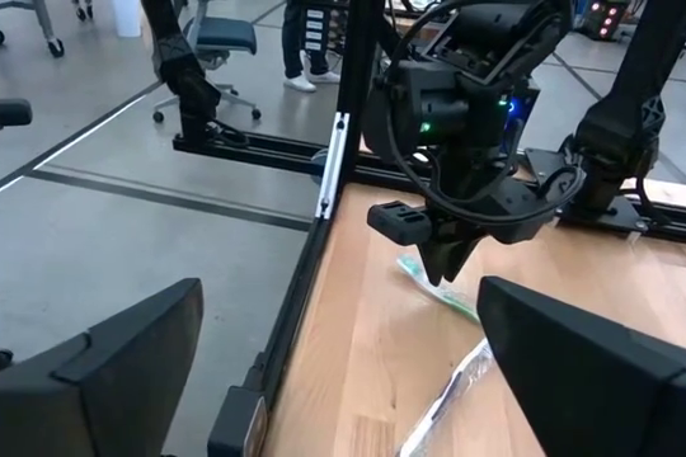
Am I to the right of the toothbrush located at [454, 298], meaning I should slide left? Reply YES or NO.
NO

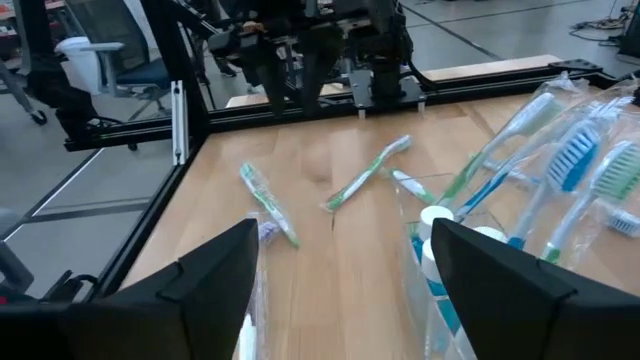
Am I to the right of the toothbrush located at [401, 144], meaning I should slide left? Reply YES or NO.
NO

